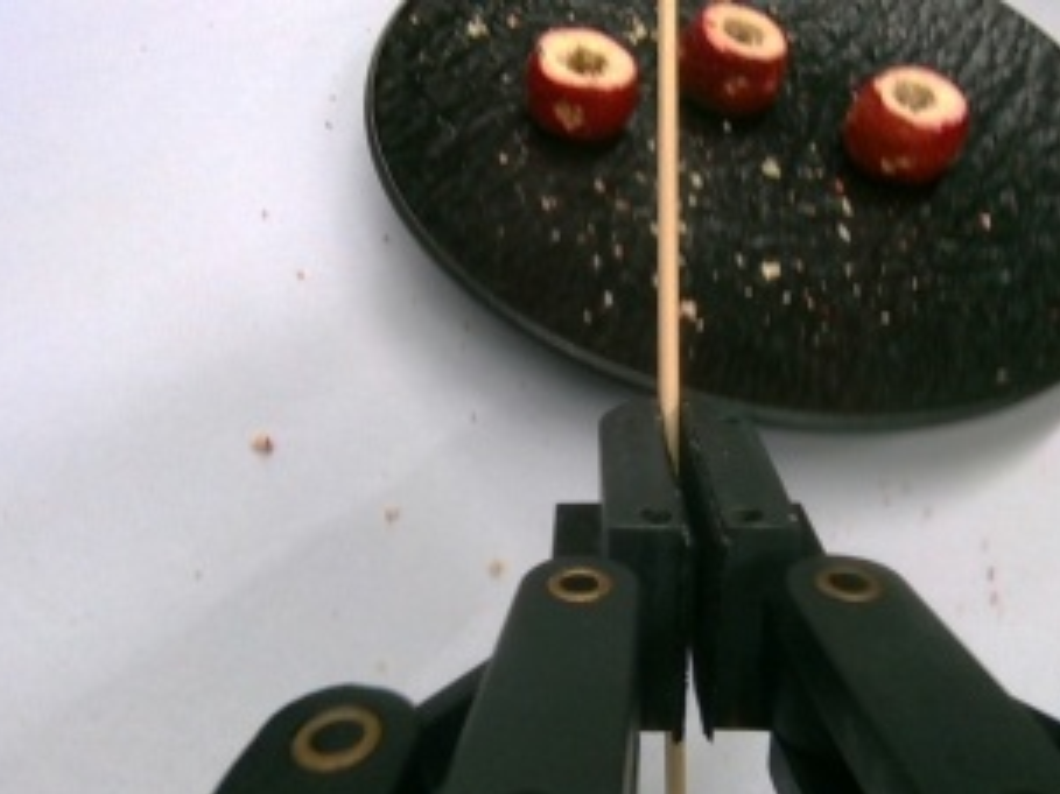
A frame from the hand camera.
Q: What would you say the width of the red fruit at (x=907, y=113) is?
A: Roughly 3.1 cm.
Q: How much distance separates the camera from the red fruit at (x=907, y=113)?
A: Roughly 19.5 cm.
